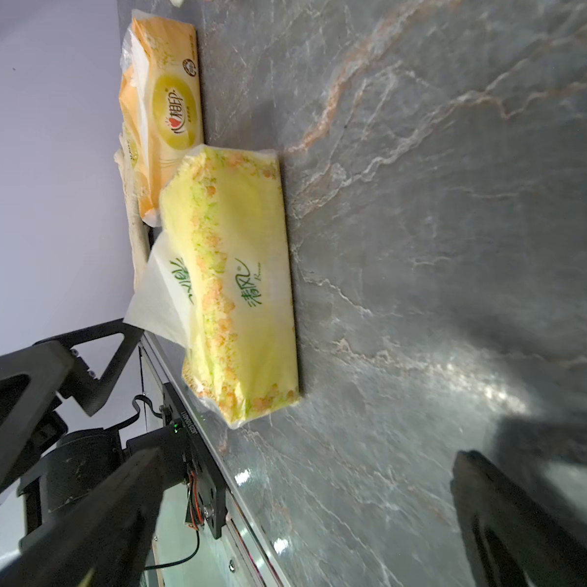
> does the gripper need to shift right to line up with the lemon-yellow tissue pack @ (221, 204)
no
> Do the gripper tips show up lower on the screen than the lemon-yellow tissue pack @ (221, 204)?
yes
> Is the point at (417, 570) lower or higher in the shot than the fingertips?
lower
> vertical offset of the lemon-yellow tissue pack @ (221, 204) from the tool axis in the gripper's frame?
up: 5.1 cm
